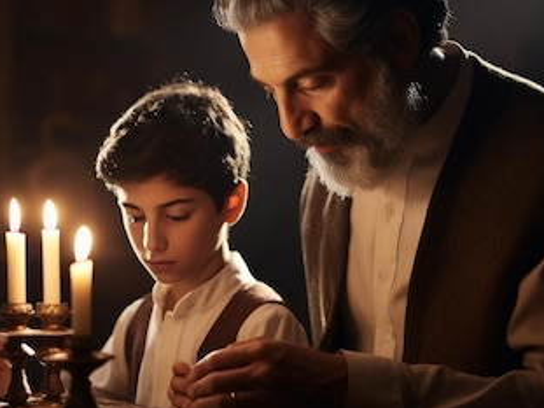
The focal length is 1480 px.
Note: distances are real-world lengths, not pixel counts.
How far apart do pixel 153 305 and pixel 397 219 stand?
606mm

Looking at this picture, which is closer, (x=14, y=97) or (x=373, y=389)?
(x=373, y=389)

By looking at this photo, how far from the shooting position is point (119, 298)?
7.04 m

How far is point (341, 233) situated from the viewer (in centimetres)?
319

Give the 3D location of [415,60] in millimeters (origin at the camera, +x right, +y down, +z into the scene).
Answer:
(291, -291, 3000)

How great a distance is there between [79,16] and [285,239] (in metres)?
1.59

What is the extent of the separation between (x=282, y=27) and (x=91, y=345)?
3.13 feet

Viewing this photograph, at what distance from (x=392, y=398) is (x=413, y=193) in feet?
2.21

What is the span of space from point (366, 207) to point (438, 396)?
2.39ft

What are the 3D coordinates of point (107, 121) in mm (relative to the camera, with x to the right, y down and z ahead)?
(-819, -410, 7340)

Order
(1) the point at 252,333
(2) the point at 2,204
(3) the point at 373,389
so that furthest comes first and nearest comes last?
(2) the point at 2,204, (1) the point at 252,333, (3) the point at 373,389

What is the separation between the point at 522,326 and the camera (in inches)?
108

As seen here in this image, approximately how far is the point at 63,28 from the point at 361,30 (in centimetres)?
457

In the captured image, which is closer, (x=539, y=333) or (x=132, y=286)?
(x=539, y=333)

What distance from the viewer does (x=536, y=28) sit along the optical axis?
22.4ft

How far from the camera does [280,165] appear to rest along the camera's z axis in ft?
21.6

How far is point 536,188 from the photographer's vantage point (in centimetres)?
285

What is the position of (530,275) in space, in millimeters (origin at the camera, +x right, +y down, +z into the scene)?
(481, 133, 2759)

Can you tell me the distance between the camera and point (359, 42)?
283 cm

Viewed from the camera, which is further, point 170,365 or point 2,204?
point 2,204

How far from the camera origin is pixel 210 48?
7306 mm

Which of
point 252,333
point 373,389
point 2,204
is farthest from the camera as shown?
point 2,204

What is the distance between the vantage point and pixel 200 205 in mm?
3103
